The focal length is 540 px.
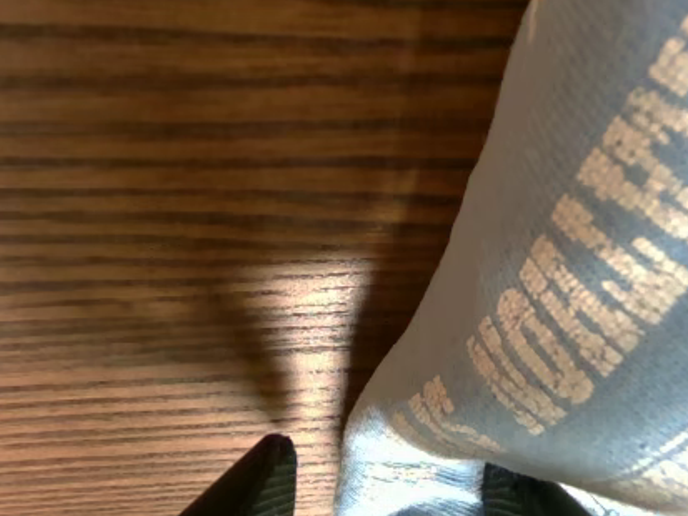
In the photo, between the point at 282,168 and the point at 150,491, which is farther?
the point at 150,491

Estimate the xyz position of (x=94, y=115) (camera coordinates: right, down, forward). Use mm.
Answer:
(-33, -19, 75)

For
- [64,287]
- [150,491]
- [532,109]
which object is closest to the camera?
[532,109]

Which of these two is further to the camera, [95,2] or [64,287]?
[64,287]

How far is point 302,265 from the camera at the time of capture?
0.284 ft

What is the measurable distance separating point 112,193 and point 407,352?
5.1 centimetres

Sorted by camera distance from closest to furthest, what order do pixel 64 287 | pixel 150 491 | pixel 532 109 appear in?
pixel 532 109
pixel 64 287
pixel 150 491

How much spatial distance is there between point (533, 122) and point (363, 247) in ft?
0.10

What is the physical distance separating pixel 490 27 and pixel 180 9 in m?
0.04

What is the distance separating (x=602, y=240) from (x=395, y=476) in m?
0.06

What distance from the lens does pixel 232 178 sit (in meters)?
0.08

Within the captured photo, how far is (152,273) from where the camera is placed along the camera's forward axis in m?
0.09

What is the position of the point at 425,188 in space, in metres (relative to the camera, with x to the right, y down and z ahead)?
(0.012, -0.010, 0.080)

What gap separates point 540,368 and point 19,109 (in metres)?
0.08

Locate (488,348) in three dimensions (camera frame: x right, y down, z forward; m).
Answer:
(0.022, 0.013, 0.078)

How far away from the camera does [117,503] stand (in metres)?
0.11

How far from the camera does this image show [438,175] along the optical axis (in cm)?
7.9

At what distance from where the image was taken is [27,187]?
8.0 centimetres

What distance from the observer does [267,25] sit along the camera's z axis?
2.72 inches

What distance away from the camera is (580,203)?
6.8cm

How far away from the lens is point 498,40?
70 millimetres

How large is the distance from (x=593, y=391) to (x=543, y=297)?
1.8 cm

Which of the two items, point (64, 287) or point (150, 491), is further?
point (150, 491)
